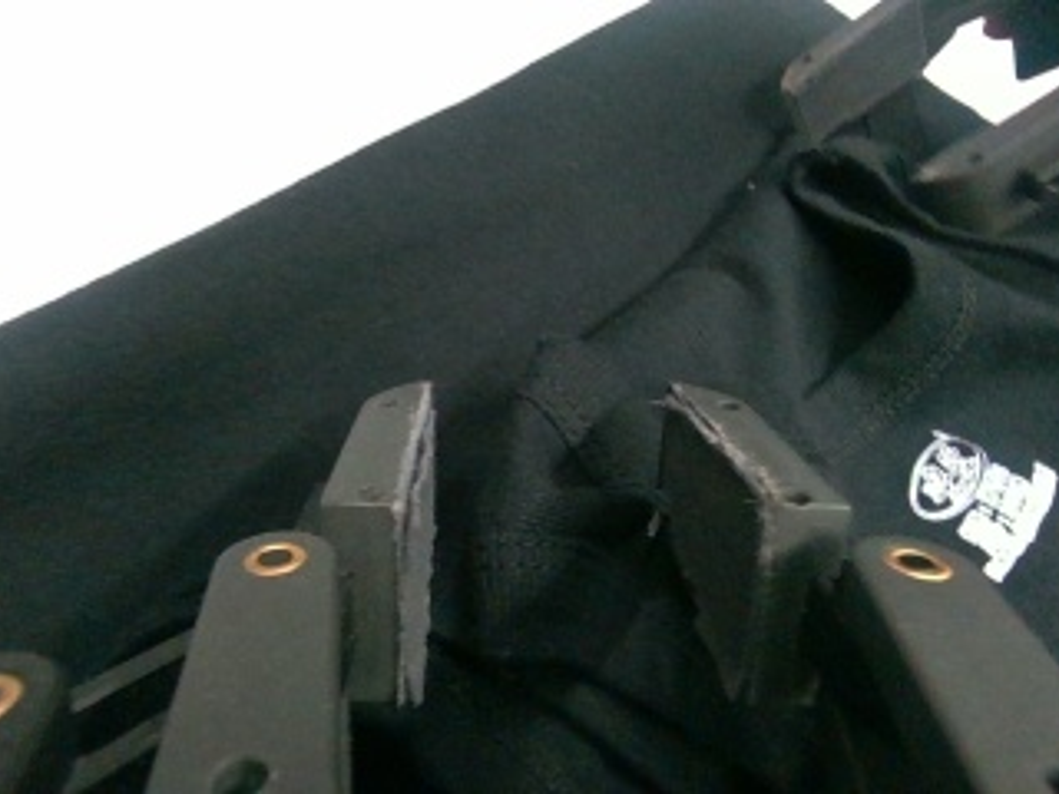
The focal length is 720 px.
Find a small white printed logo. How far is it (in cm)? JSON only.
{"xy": [967, 487], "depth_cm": 13.6}
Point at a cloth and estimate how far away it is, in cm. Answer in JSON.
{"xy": [600, 216], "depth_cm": 17.5}
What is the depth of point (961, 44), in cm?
31.1
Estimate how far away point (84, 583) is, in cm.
10.3
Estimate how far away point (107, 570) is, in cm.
10.3
